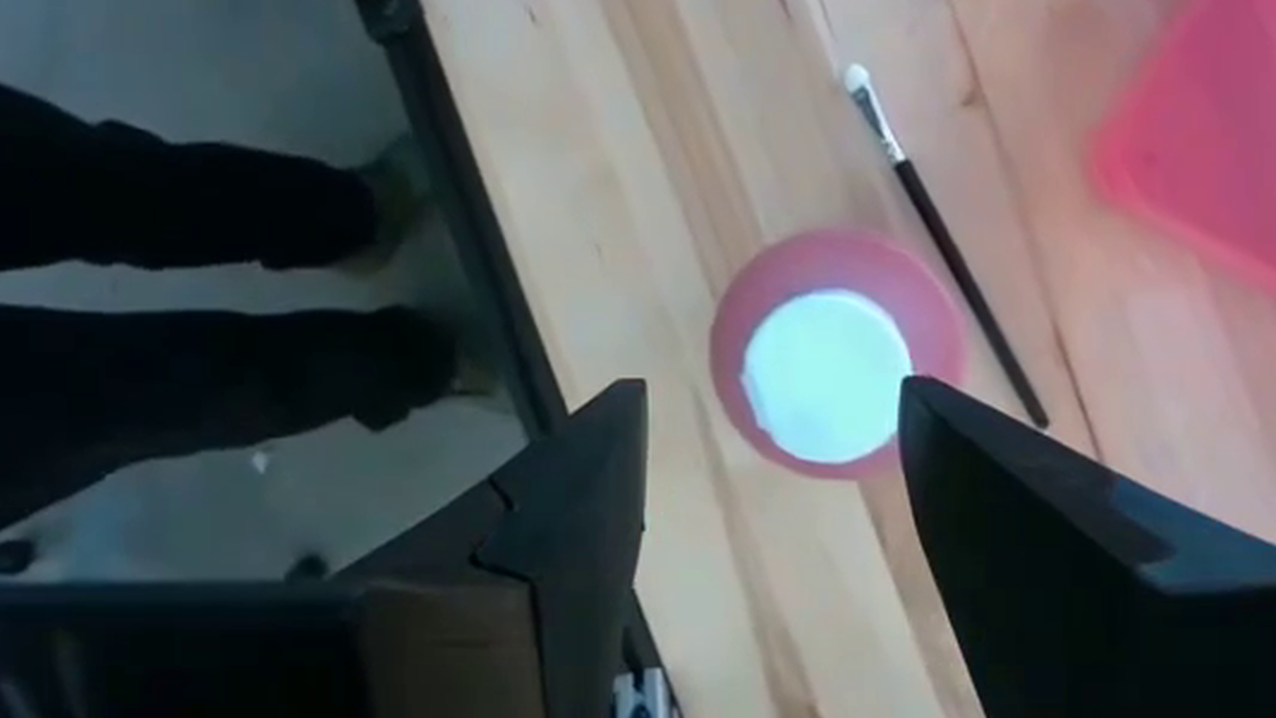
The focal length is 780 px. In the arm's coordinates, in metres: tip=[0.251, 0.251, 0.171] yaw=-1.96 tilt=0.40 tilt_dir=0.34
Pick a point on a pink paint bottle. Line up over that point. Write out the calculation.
Pink paint bottle: pixel (829, 357)
Where the gripper would land: (810, 392)
Gap right in the image ≈ 0.002 m
Gap up in the image ≈ 0.005 m
Image right, in the arm's axes = (cos(yaw), sin(yaw)) = (cos(-1.96), sin(-1.96)) = (-0.379, -0.925)
Image up, in the arm's axes = (-sin(yaw), cos(yaw)) = (0.925, -0.379)
Move = gap right · image right + gap up · image up = 0.002 · (-0.379, -0.925) + 0.005 · (0.925, -0.379) = (0.004, -0.004) m
Goal = tip + move = (0.251, 0.251) + (0.004, -0.004) = (0.255, 0.247) m
Distance to move = √(0.004² + (-0.004)²) = 0.006 m
Lined up already (within 0.02 m)? 0.006 < 0.02, so yes
